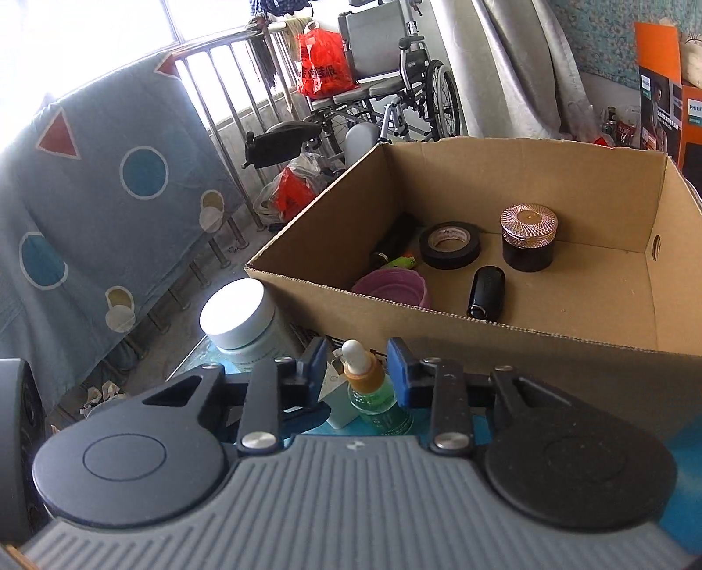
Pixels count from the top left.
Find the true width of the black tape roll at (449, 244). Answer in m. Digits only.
0.066
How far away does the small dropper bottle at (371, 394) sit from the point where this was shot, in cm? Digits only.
15.5
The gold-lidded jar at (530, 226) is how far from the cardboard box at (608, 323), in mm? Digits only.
117
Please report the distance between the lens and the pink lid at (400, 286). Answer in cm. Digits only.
31.5
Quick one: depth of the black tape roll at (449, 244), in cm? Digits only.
35.3
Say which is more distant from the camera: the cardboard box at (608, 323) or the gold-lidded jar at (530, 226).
gold-lidded jar
